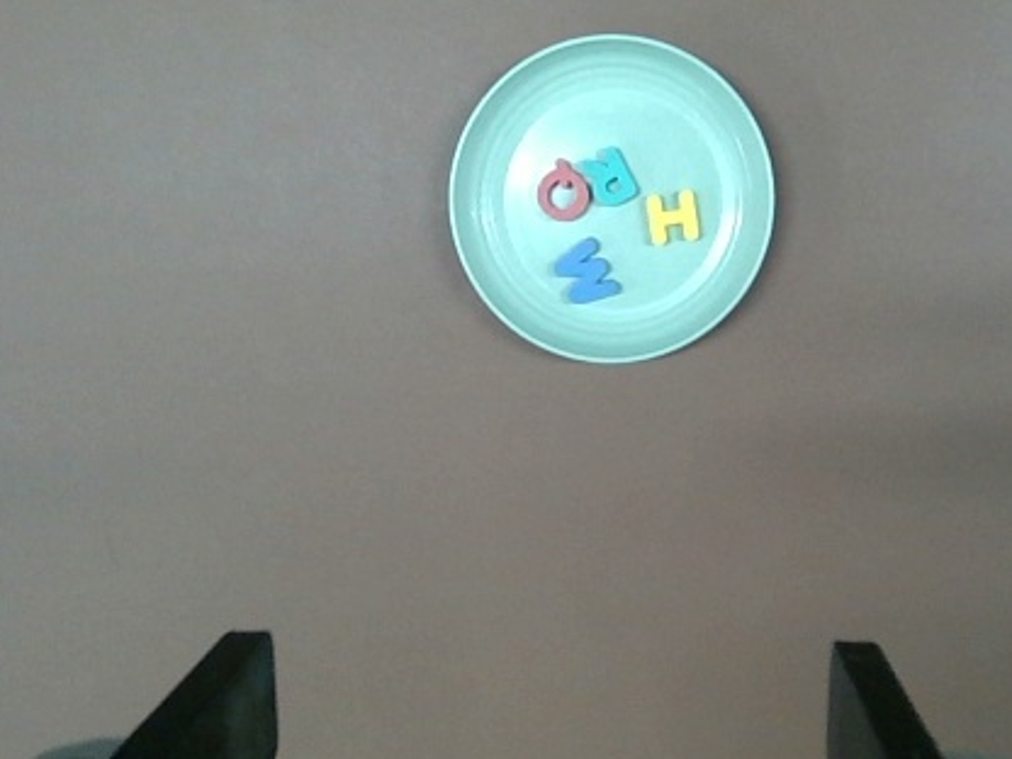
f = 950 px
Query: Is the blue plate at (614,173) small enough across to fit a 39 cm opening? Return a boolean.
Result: True
